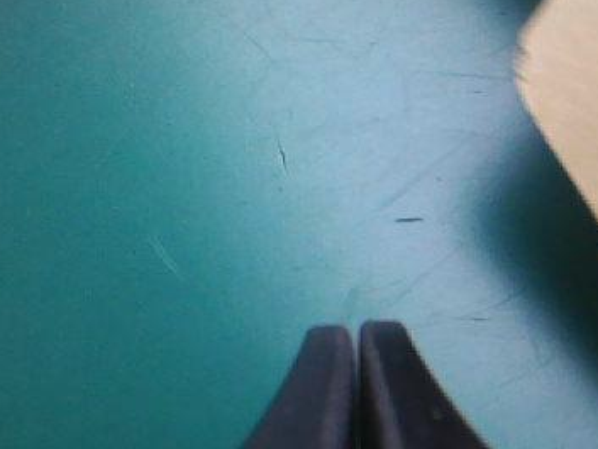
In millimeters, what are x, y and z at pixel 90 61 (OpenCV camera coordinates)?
(-78, -62, 318)

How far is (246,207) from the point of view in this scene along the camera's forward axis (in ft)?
0.984

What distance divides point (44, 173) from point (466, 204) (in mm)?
152

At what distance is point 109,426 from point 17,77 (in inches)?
5.24

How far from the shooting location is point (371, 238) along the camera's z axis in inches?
11.55

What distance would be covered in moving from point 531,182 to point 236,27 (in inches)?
4.87

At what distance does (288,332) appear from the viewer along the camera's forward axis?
0.950ft

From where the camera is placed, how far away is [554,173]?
29.1 cm

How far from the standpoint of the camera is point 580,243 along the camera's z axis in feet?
0.937

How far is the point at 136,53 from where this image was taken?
1.039 feet

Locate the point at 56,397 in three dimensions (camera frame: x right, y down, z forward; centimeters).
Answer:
(-8.1, 5.8, 29.3)

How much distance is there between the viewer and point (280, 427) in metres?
0.090

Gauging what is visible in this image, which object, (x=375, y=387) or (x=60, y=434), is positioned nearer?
(x=375, y=387)

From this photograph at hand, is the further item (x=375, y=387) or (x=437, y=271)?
(x=437, y=271)

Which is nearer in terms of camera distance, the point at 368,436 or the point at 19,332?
the point at 368,436

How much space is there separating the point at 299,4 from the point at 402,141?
67 mm

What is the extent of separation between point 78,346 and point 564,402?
0.164m

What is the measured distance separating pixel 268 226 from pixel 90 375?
0.078 metres

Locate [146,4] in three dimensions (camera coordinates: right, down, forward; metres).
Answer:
(-0.058, -0.085, 0.321)

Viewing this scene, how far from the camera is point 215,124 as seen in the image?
30.8 centimetres

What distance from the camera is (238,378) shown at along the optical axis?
28.8 cm
